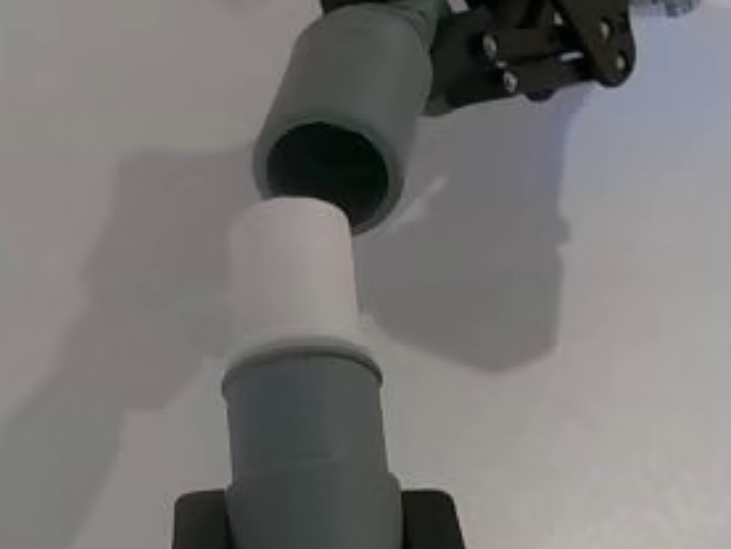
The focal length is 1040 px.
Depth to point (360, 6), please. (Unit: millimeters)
231 mm

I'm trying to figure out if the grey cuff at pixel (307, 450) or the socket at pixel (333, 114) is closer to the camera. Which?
The grey cuff

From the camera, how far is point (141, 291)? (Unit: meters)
0.333 m

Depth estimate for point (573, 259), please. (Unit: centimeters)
39.0 cm

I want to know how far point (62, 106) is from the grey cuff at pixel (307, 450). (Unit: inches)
9.7 in

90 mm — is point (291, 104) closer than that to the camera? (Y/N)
N

